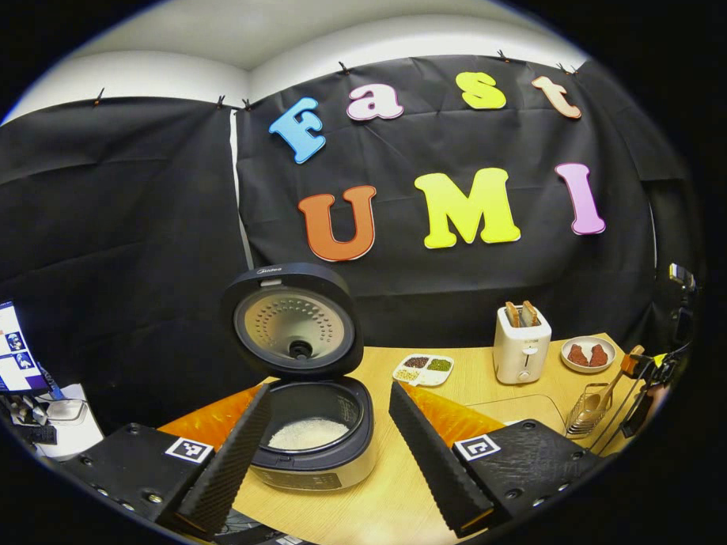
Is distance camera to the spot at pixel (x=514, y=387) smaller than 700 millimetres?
yes

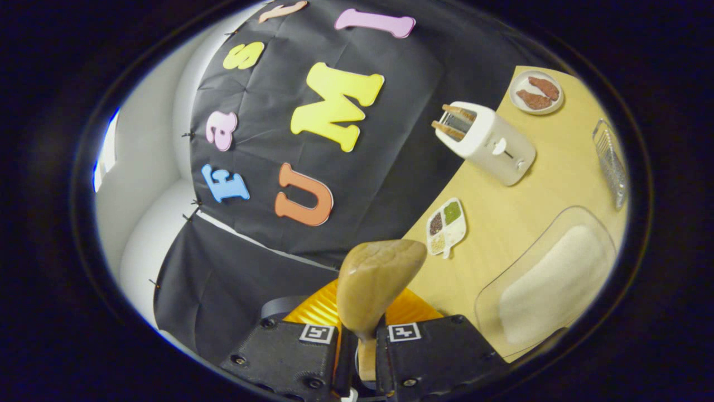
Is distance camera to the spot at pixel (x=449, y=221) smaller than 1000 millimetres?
yes

